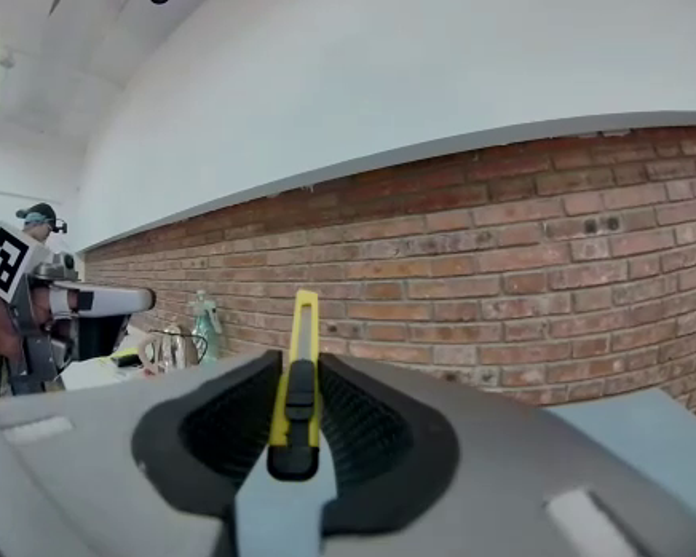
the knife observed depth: 4.4 in
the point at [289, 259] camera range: 31.3 in
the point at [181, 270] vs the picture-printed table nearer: not in frame
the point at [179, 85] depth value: 33.5 in
